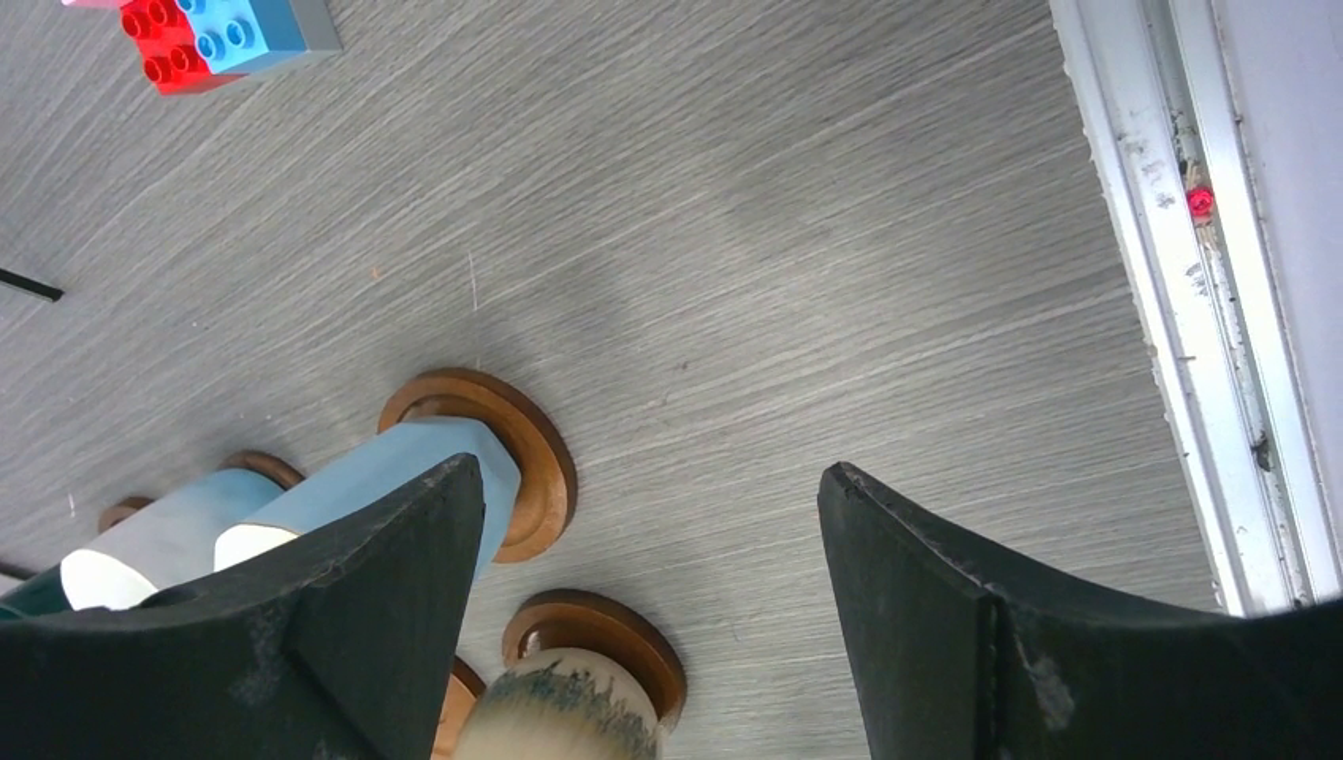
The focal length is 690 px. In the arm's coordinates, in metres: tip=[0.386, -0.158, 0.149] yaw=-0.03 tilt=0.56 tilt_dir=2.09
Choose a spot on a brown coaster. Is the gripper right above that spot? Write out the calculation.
Brown coaster: at (566, 618)
Going straight down, the gripper lands at: (763, 304)
Error right in the image ~ -0.096 m
Error up in the image ~ -0.181 m
Image right, in the arm's axes = (cos(yaw), sin(yaw)) = (cos(-0.03), sin(-0.03)) = (1.000, -0.030)
Image up, in the arm's axes = (-sin(yaw), cos(yaw)) = (0.030, 1.000)
Move = error right * image right + error up * image up = -0.096 * (1.000, -0.030) + (-0.181) * (0.030, 1.000) = (-0.101, -0.178) m
Goal = tip + move = (0.386, -0.158) + (-0.101, -0.178) = (0.285, -0.336) m
Distance to move = sqrt((-0.101)**2 + (-0.178)**2) = 0.205 m
Lined up (within 0.02 m)? 0.205 >= 0.02, so no
